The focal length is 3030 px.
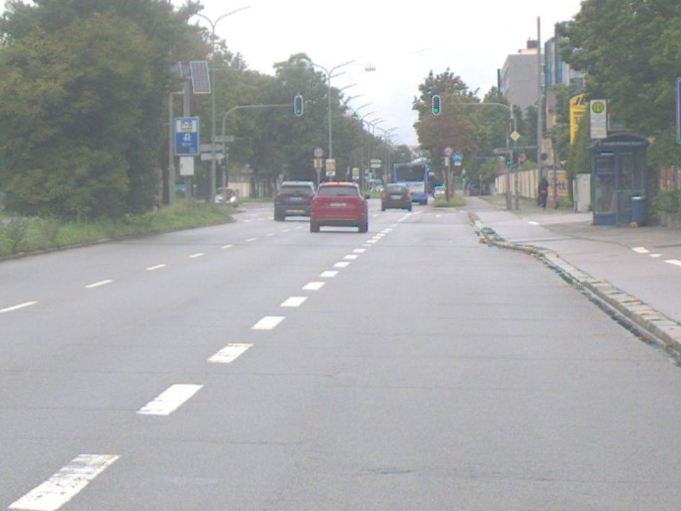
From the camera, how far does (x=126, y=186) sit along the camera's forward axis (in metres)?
78.8

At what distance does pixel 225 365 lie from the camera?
84.7ft

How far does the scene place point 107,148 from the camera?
7967 cm

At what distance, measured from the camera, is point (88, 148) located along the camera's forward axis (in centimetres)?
7976

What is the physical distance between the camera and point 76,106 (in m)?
79.2
